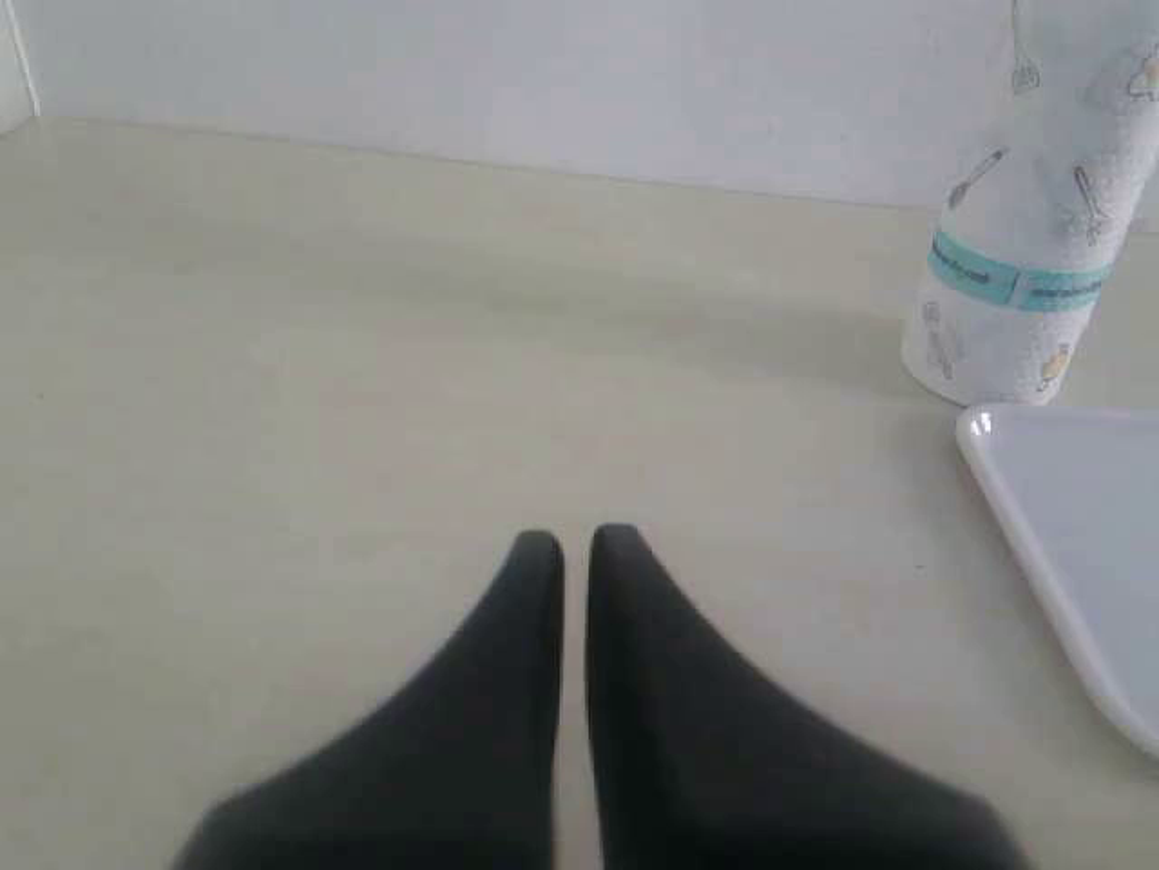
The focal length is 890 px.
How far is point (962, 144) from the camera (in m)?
0.605
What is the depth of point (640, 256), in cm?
54.3
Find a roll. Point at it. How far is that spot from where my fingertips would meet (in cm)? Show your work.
Where the fingertips would meet: at (588, 632), depth ≈ 12.0 cm
Roll: at (1022, 236), depth ≈ 39.9 cm
Ahead = object depth - fingertip depth = 39.9 - 12.0 = 27.9 cm
Right of the fingertips ≈ 19.6 cm
Down from the fingertips ≈ -10.2 cm
Straight-line distance = √(ahead² + right² + down²) = √(27.9² + 19.6² + (-10.2)²) = 35.6 cm
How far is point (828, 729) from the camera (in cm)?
6.9
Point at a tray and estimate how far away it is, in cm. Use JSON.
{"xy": [1087, 524], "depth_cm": 36.5}
